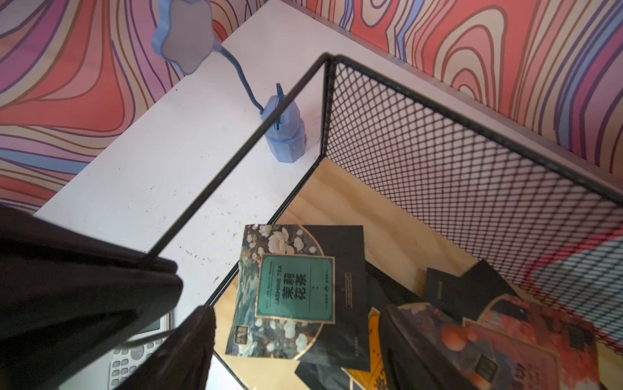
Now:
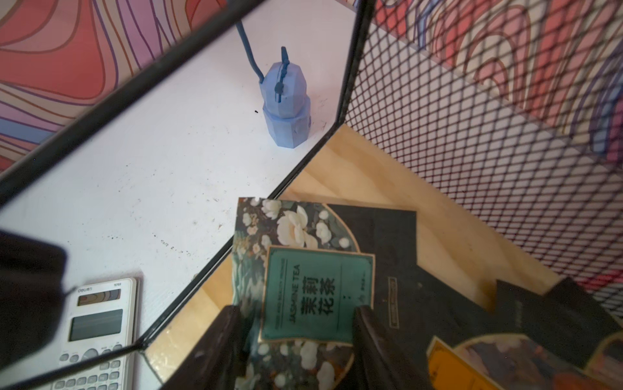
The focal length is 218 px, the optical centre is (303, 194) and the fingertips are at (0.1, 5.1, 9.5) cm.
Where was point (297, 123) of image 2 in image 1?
[294, 143]
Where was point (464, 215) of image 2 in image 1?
[412, 221]
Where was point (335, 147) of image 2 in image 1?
[319, 176]
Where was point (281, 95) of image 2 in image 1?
[278, 124]
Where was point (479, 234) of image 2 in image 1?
[423, 233]
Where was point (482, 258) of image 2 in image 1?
[424, 251]
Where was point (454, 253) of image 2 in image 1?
[405, 248]
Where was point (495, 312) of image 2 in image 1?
[424, 289]
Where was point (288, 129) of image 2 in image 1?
[286, 149]
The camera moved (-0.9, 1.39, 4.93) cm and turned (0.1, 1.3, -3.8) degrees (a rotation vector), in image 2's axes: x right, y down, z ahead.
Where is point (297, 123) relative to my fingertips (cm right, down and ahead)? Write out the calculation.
In image 1: (294, 143)
Lens distortion: small, but non-square pixels can throw off triangulation
Depth by eye ≈ 30.6 cm
Right of the camera ≈ -0.8 cm
Down from the camera ≈ -9.2 cm
Offset = (right, down, depth) - fingertips = (-0.8, -9.2, 30.6) - (0.1, 5.1, 9.5) = (-0.9, -14.3, 21.1) cm
Would closing now pinch that exact spot? no
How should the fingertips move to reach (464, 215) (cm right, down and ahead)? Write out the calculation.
In image 1: (412, 221)
Lens distortion: small
Corrected for the turn = (412, 221) rotated by (-0.1, -1.3, 3.8) degrees = (404, 228)
Disparity in x = 404 - 464 = -60 px
Pixels from centre = 404 - 303 = 101 px
Depth = (focal length · move right - pixels from centre · move ahead) / disparity = (218 · (-0.9) - 101 · 4.93) / (-60) = (-196.2 - 497.93) / (-60) = -694.13 / (-60) = 11.6 cm
Right of the camera = (x - centre x) · depth / focal length = (464 - 303) · 11.6 / 218 = 8.6 cm
Down from the camera = (y - centre y) · depth / focal length = (215 - 194) · 11.6 / 218 = 1.1 cm
Offset = (right, down, depth) - fingertips = (8.6, 1.1, 11.6) - (0.1, 5.1, 9.5) = (8.5, -4.0, 2.1) cm
Would closing now pinch that exact spot? no
